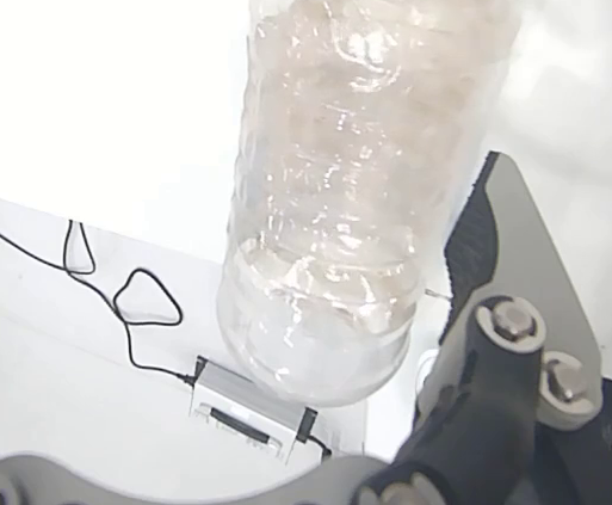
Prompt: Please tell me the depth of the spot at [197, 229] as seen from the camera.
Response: It's roughly 25.9 centimeters from the lens.

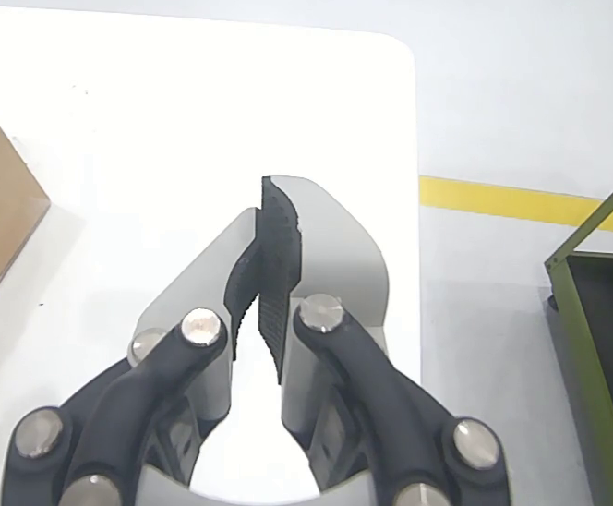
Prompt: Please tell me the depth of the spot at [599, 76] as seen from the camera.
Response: It's roughly 151.5 centimeters from the lens.

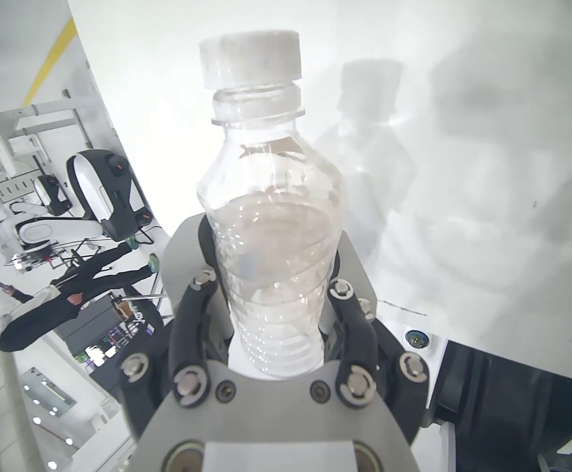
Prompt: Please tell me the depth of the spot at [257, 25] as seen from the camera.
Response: It's roughly 12.8 centimeters from the lens.

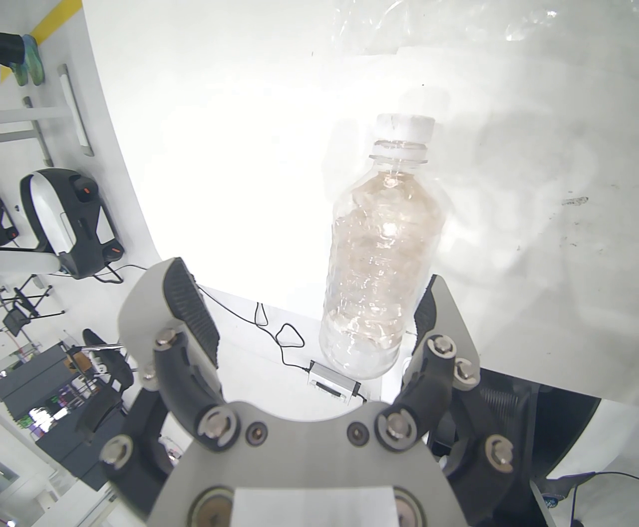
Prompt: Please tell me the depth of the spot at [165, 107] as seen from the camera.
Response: It's roughly 22.3 centimeters from the lens.

